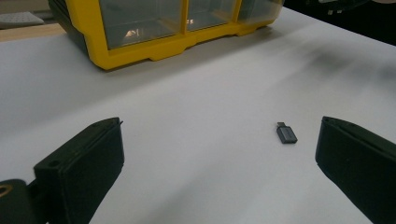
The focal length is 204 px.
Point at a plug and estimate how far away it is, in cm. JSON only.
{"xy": [286, 134], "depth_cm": 20.4}
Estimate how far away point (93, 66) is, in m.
0.258
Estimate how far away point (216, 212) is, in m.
0.146
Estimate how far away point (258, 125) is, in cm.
21.8
